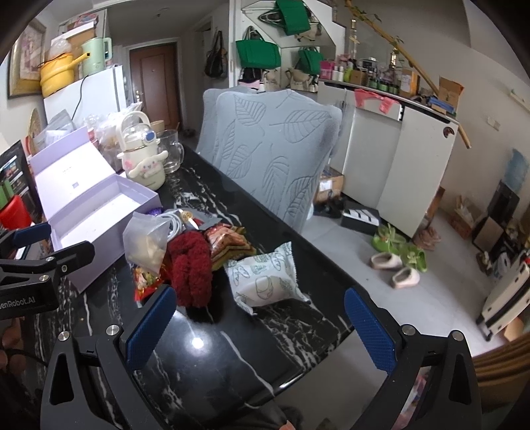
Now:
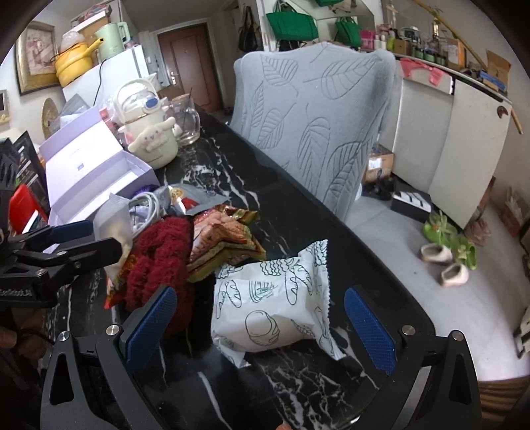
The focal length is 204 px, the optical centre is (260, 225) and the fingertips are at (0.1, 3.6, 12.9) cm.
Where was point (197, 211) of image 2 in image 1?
[206, 227]
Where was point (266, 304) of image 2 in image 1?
[264, 273]
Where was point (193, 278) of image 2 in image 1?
[212, 268]
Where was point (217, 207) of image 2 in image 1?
[219, 224]
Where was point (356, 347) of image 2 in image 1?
[316, 304]
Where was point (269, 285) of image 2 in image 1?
[262, 266]
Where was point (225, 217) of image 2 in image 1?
[229, 230]
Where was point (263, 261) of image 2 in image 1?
[254, 256]
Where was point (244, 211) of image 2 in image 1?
[235, 227]
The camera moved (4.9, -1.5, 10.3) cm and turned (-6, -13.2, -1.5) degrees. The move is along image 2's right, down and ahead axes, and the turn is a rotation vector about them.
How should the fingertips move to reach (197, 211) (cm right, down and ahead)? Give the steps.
In image 1: (206, 227)
Lens distortion: small
Without the rotation = (206, 227) rotated by (6, 13.2, 1.5) degrees = (254, 205)
Shift in x = 254 - 197 = 57 px
Pixels from centre = 254 - 260 = -6 px
Depth = (focal length × move right - pixels from centre × move ahead) / shift = (204 × 4.9 - (-6) × 10.3) / 57 = (999.6 - (-61.8)) / 57 = 1061.4 / 57 = 18.6 cm
Right of the camera ≈ -6.0 cm
Down from the camera ≈ -1.3 cm
Offset = (right, down, depth) - fingertips = (-6.0, -1.3, 18.6) - (0.1, 3.6, 12.9) = (-6.1, -4.9, 5.7) cm
Is that point where the fingertips would close? no
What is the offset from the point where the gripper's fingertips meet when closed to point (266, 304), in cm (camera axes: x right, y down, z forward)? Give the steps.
In image 1: (264, 273)
Lens distortion: small
Without the rotation = (264, 273) rotated by (6, 13.2, 1.5) degrees = (311, 253)
Shift in y = 253 - 304 = -51 px
Pixels from centre = 253 - 225 = 28 px
Depth = (focal length × move down - pixels from centre × move ahead) / shift = (204 × (-1.5) - 28 × 10.3) / (-51) = (-306 - 288.4) / (-51) = -594.4 / (-51) = 11.7 cm
Right of the camera ≈ 0.4 cm
Down from the camera ≈ 4.7 cm
Offset = (right, down, depth) - fingertips = (0.4, 4.7, 11.7) - (0.1, 3.6, 12.9) = (0.3, 1.1, -1.2) cm
Is that point where the fingertips would close? yes
